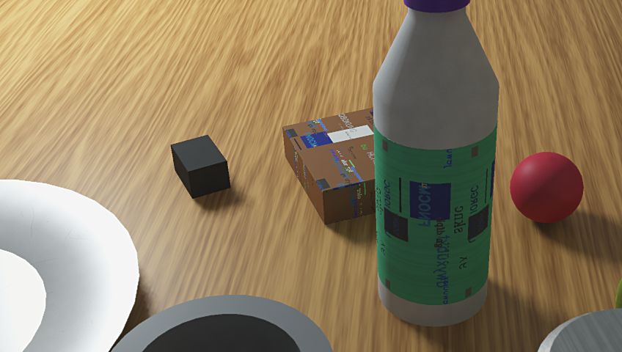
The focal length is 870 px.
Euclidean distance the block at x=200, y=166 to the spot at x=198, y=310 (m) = 0.174
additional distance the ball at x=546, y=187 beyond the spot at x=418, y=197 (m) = 0.086
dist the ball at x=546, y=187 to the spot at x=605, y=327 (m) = 0.232
